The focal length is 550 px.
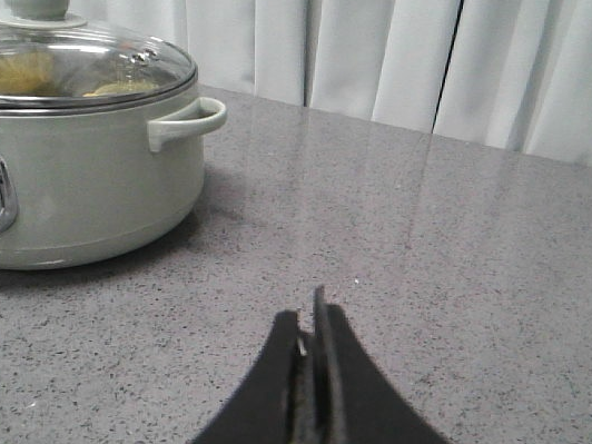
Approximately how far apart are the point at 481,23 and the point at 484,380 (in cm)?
49.9

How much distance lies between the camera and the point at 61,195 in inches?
14.85

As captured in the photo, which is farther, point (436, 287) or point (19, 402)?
point (436, 287)

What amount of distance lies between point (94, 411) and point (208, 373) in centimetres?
6.9

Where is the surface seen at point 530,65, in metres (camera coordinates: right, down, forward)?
(0.304, -0.204, 0.707)

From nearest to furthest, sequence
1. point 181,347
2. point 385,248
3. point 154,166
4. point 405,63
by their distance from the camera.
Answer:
point 181,347 < point 154,166 < point 385,248 < point 405,63

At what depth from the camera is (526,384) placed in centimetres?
37.3

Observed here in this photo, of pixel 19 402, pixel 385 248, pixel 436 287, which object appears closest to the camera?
pixel 19 402

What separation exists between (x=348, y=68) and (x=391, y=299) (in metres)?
0.462

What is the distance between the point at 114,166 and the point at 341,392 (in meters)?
0.340

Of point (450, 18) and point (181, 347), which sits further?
point (450, 18)

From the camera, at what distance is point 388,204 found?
585 millimetres

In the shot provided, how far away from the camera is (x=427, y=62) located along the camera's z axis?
29.48 inches

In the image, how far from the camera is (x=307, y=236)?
51.0cm

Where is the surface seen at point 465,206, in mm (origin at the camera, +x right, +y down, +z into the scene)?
(185, -17, 598)

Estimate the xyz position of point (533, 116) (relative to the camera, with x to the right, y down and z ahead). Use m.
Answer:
(0.324, -0.144, 0.744)

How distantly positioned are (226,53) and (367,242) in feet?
1.562

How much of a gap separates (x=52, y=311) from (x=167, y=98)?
0.563 feet

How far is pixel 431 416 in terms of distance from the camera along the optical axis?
341 millimetres

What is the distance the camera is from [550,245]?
54.2cm

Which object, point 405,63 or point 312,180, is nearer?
point 312,180

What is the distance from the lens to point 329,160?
0.671 meters

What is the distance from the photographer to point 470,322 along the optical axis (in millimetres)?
425
